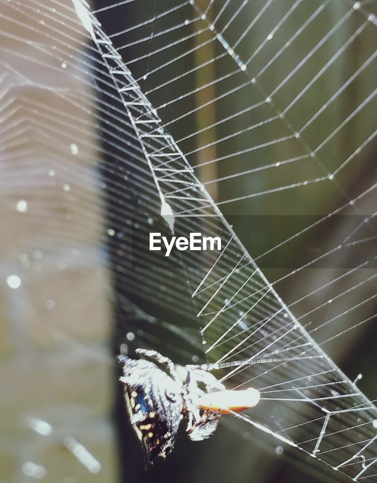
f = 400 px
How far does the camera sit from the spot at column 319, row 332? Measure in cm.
4 centimeters
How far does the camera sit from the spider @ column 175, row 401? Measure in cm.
4 centimeters
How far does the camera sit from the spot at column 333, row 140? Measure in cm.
3 centimeters
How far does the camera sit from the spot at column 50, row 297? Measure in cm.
4 centimeters
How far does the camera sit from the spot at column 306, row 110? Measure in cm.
3 centimeters
